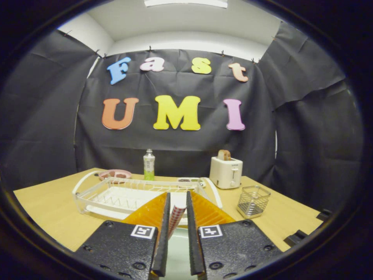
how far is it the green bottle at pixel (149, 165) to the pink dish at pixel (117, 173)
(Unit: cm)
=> 27.6 cm
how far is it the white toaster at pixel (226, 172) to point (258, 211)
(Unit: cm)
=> 30.6 cm
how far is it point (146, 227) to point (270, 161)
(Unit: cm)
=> 114.5 cm
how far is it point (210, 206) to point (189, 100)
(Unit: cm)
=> 92.8 cm
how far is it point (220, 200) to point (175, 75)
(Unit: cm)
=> 105.4 cm
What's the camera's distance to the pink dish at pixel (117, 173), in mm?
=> 682 mm
